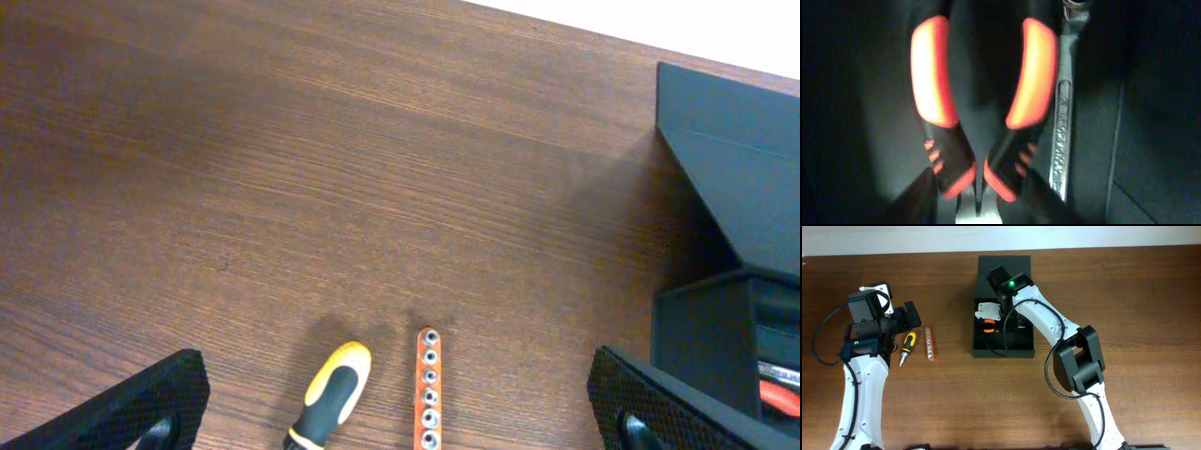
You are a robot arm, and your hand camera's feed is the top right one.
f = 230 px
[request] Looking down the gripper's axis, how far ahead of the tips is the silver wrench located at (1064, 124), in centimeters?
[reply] 3.2
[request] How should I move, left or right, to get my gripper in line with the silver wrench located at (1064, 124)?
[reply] right
